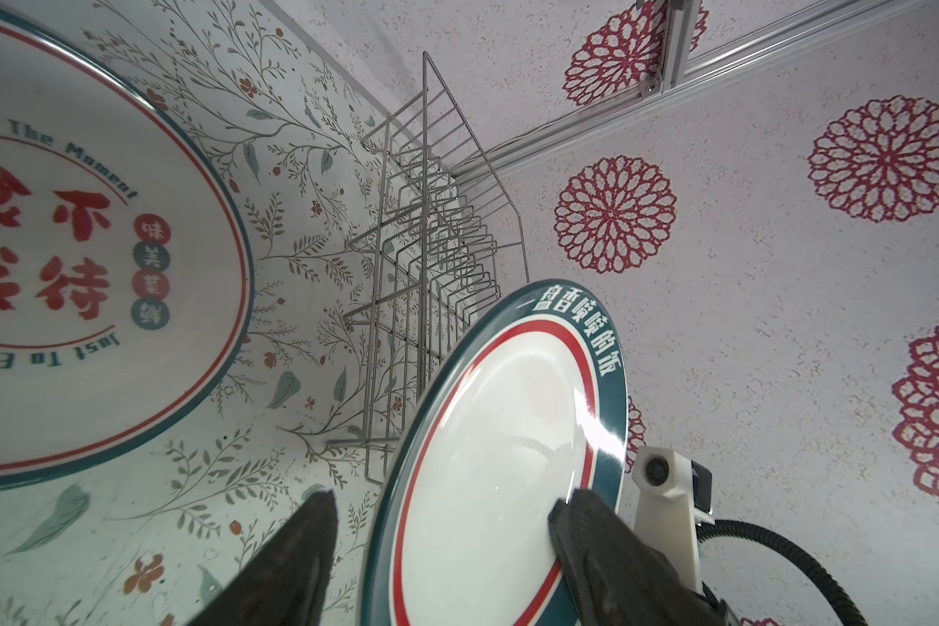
How far left or right of the fingertips is the flowered plate at <116, 260>? Tell me briefly. It comes to 7 inches left.
Report the distance the flowered plate at <116, 260> lies ahead of the fingertips along the gripper's heading. Tell me briefly. Still 5 inches.
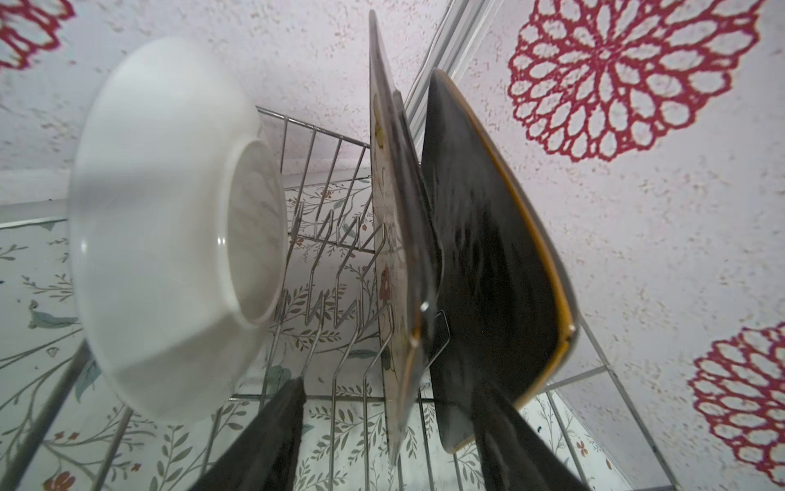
How far left or right of the fingertips is the dark-backed plate at <508, 304>? Tell me briefly. It comes to 2 inches right.
Report the distance the dark-backed plate at <508, 304> lies ahead of the fingertips along the gripper's heading. Tell me briefly. Still 1 inch.
